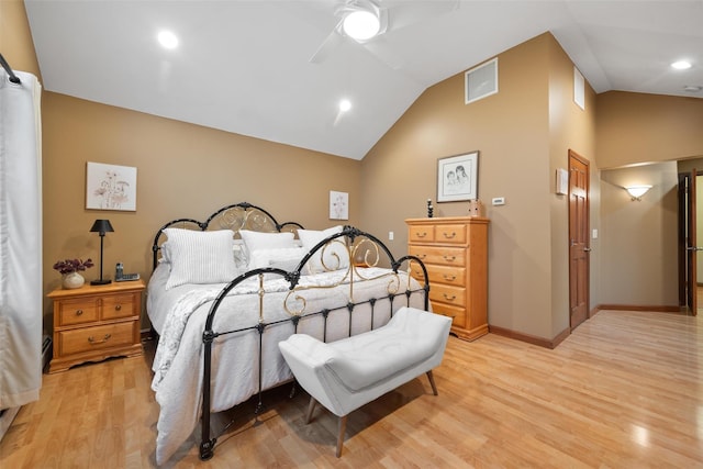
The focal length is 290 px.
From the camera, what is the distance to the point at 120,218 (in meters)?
3.02

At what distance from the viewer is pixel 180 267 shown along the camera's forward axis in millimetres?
2551

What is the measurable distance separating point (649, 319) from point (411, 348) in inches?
161

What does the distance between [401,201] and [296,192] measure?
1.58 metres

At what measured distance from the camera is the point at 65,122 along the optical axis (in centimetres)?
278

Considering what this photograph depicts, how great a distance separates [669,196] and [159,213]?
667cm

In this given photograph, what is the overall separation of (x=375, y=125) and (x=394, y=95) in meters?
0.55

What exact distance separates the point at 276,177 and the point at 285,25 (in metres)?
1.83

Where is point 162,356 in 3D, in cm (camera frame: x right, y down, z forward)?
(-106, 68, 163)

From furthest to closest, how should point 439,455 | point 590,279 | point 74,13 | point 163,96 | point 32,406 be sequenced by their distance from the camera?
point 590,279 > point 163,96 > point 74,13 > point 32,406 > point 439,455

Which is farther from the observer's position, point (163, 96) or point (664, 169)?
point (664, 169)

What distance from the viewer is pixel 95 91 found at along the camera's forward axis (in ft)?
9.30

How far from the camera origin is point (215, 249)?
277 centimetres

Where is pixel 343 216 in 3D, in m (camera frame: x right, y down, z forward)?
(-0.14, -0.29, 4.85)

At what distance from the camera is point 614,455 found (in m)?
1.50

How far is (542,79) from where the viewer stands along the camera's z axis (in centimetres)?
293

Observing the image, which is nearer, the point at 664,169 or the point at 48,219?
the point at 48,219

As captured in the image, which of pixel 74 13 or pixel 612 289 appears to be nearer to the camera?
pixel 74 13

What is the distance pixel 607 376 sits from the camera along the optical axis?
91.4 inches

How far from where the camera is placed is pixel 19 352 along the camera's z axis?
4.83 feet

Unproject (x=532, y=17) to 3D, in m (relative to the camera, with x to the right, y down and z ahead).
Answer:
(1.66, -2.00, 2.68)

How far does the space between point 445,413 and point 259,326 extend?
50.6 inches

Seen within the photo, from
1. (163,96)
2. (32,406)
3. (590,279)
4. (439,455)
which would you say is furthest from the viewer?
(590,279)
